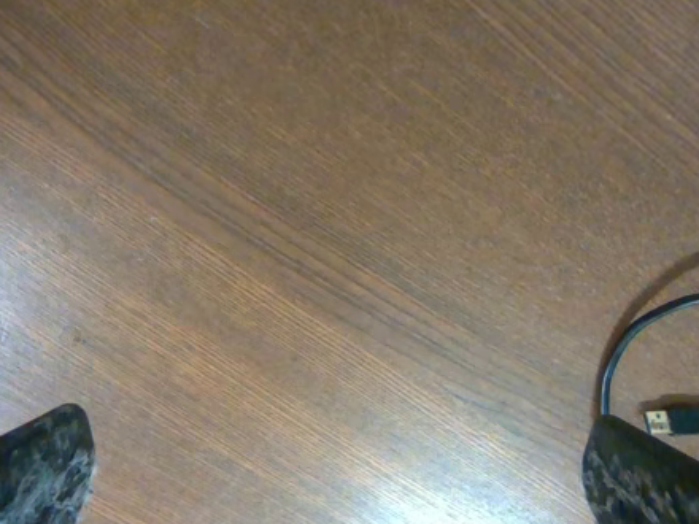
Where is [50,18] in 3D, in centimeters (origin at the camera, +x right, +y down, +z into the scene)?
(-15.2, -12.4, 25.9)

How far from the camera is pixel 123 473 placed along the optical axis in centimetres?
29.4

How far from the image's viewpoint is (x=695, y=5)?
270 mm

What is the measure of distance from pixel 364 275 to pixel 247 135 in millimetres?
97

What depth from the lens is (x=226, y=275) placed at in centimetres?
28.0

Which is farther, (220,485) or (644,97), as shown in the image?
(220,485)

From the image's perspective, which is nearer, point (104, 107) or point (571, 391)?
point (104, 107)

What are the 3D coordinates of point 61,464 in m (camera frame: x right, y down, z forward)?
(-0.047, 0.033, 0.084)

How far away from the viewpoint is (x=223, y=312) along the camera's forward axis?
283mm

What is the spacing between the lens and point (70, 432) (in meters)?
0.09

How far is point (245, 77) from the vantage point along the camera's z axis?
10.48 inches

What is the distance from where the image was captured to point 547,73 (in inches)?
10.70

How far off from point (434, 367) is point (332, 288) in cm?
7.3

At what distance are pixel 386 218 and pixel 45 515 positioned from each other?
219 millimetres

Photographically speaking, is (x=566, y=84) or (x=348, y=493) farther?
(x=348, y=493)

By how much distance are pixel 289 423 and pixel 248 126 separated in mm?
165

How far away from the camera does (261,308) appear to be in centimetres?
28.3

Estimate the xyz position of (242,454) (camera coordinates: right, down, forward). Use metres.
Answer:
(-0.061, 0.110, 0.295)

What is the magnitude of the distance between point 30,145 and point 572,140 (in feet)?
0.94

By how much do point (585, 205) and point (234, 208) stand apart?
0.628ft

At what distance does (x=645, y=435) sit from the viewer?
0.08 metres
